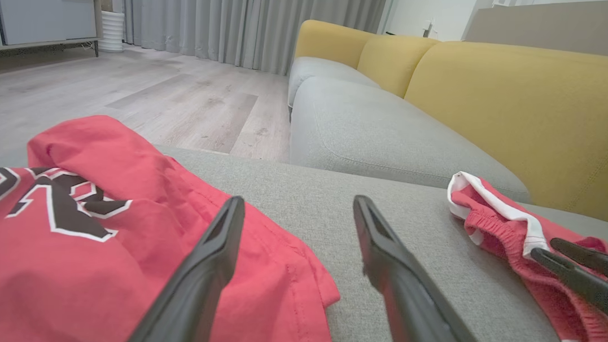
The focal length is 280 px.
[request] In terms of distance from the camera, by what margin does the spot at 580,102 exceed the spot at 98,291? Use mm. Answer in a sentence.
[reply] Subtracting the depth of the spot at 98,291 from that of the spot at 580,102 gives 530 millimeters.
[request] whether the spot at 511,62 is farther from the viewer than the spot at 69,276
[reply] yes
[request] For my depth test, please say which of the spot at 405,5 and the spot at 68,266 is the farther object. Answer in a sentence.
[reply] In terms of distance to the camera, between the spot at 405,5 and the spot at 68,266 the larger belongs to the spot at 405,5.
[request] From the camera, how far is the spot at 13,128? Use mm. Answer in a sentence.
[reply] From where the picture was taken, the spot at 13,128 is about 1014 millimeters away.
[request] Kindly provide the distance between the spot at 98,291 and the spot at 68,266. Use mm. Answer in a sentence.
[reply] The real-world distance between the spot at 98,291 and the spot at 68,266 is approximately 20 millimeters.
[request] How far does the spot at 69,276 sit from the spot at 580,102? Use mm. Answer in a sentence.
[reply] Measured point to point, the spot at 580,102 and the spot at 69,276 are 956 millimeters apart.
